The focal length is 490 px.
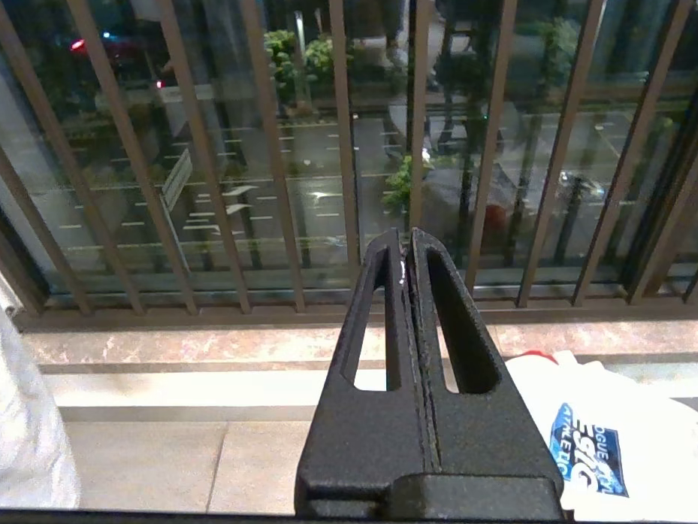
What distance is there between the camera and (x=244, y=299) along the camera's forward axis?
3.698ft

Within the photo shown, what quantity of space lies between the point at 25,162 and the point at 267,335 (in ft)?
1.975

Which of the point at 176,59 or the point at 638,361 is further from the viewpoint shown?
the point at 638,361

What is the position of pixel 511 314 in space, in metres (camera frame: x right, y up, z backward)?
(0.374, -0.121, -1.134)

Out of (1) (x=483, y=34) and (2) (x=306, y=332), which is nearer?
(1) (x=483, y=34)

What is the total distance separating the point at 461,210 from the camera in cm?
98.6

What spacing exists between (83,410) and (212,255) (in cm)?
61.6

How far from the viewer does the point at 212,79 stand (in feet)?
2.674

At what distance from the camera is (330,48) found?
0.770 m

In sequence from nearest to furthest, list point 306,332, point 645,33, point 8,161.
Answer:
point 645,33
point 8,161
point 306,332

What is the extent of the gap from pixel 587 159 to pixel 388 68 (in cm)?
41.7

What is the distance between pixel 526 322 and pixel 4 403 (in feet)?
3.275

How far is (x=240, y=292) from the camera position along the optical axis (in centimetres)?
111.7

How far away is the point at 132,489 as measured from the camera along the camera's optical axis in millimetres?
1207

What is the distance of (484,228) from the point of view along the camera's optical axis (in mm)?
1024

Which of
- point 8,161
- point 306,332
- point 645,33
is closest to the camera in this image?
point 645,33

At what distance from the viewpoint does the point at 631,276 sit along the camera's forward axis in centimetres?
110.4

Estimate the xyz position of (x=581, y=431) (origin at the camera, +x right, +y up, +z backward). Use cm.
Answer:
(41.4, -30.1, -86.5)

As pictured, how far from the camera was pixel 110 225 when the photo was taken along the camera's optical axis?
1.044m

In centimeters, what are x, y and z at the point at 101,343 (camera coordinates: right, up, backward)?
(-59.3, -19.6, -118.5)

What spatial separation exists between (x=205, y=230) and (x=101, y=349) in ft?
1.375

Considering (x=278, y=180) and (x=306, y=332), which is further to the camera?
(x=306, y=332)

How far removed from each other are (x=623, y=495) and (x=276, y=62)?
0.895 m
